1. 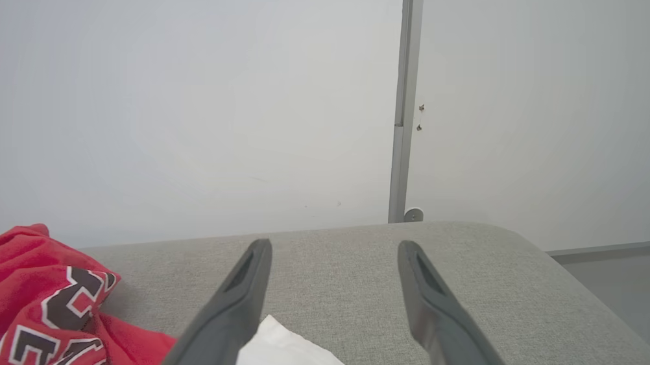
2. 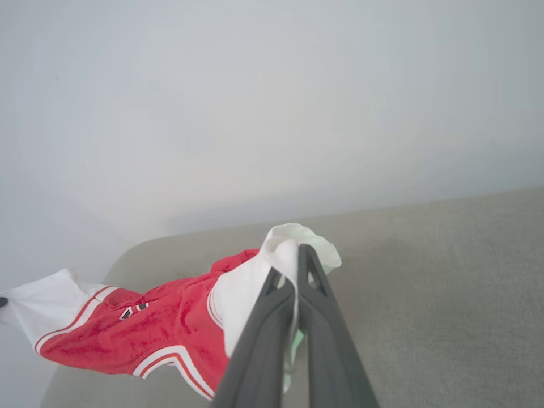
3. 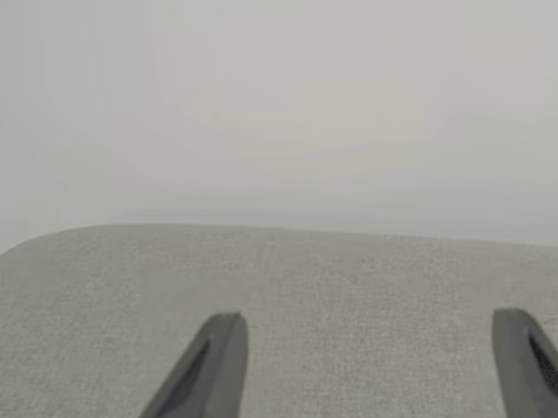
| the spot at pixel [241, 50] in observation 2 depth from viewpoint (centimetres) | 41.1 |
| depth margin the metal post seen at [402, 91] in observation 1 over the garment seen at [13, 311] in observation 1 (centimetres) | 36.5 |
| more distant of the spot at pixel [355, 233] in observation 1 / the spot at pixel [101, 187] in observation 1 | spot at pixel [101, 187] in observation 1 |
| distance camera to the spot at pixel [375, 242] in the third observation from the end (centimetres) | 40.7 |
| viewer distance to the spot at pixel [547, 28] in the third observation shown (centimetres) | 52.6 |
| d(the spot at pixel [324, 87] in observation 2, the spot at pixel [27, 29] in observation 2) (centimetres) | 49.6 |
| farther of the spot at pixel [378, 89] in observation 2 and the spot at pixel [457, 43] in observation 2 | spot at pixel [378, 89] in observation 2 |
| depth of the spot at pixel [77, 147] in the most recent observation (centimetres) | 63.1 |
